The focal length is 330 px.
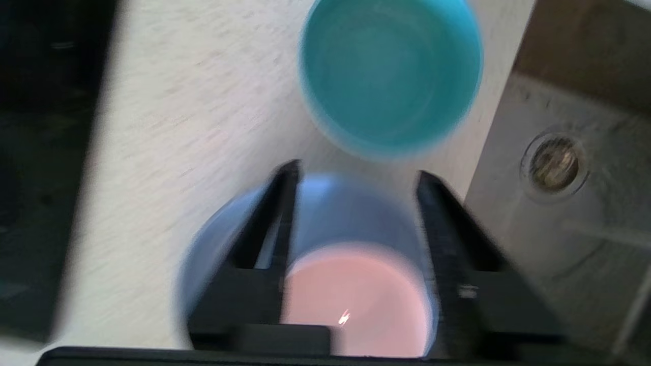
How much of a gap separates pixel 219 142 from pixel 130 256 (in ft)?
0.38

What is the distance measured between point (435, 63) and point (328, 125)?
0.10 m

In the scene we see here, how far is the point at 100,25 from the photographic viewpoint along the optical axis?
0.764ft

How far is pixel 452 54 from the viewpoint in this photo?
24.6cm

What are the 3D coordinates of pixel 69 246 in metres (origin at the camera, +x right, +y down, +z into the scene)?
(-0.198, 0.045, 0.253)

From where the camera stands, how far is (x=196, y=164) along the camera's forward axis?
252 mm

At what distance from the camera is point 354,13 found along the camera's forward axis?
0.803ft

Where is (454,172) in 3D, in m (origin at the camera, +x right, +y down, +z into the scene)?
(0.104, -0.013, 0.268)

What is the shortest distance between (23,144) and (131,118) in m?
0.08

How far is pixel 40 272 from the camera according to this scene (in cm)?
25.4

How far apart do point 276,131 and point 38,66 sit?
17.2 cm

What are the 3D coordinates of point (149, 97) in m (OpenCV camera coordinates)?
(-0.130, -0.067, 0.243)

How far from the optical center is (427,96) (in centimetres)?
25.6

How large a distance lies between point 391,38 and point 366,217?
139 mm

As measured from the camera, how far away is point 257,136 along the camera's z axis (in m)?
0.25

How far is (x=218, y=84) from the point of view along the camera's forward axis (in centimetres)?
24.6

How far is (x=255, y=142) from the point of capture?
0.834 ft

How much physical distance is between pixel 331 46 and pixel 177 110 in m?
0.12
